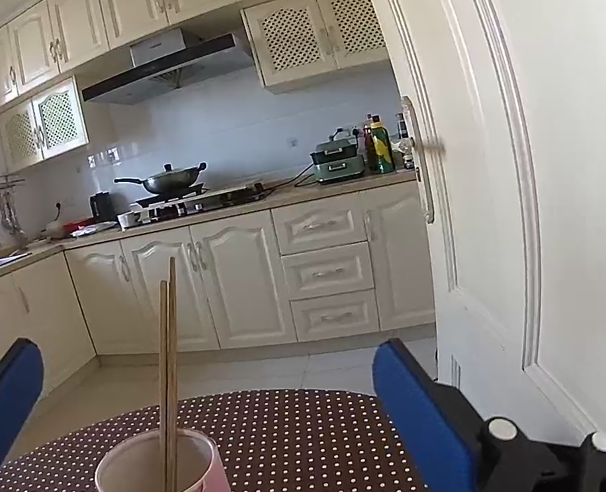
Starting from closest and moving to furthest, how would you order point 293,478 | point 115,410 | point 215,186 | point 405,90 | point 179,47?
point 293,478 → point 405,90 → point 115,410 → point 179,47 → point 215,186

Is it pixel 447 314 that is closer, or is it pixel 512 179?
pixel 512 179

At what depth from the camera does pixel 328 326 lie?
195.7cm

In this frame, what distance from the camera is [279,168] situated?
2322 millimetres

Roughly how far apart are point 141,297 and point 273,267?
0.721 m

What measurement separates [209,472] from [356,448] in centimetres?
18.8

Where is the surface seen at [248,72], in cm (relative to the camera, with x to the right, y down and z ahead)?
(-27.9, -97.9, 219.2)

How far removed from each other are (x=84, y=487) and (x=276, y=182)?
6.860 feet

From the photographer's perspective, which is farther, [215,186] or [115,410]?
[215,186]

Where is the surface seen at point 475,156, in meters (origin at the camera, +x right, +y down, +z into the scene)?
(0.249, -0.119, 0.542)

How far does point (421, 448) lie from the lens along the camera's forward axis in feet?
0.299

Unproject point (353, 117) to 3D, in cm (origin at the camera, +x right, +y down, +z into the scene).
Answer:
(29.7, -69.5, 220.3)

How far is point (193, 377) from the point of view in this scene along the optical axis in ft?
6.386

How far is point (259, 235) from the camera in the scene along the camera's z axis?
73.65 inches

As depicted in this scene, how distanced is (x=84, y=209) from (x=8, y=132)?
2.519 feet

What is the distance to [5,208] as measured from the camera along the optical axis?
2180 mm

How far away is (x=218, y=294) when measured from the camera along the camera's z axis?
1.968 m

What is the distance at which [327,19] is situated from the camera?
72.57 inches

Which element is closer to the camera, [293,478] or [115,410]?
[293,478]

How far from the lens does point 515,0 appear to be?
1.037 feet

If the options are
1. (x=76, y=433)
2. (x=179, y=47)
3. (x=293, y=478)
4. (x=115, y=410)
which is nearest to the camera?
(x=293, y=478)

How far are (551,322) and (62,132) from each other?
253.6 cm

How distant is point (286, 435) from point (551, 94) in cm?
41.8
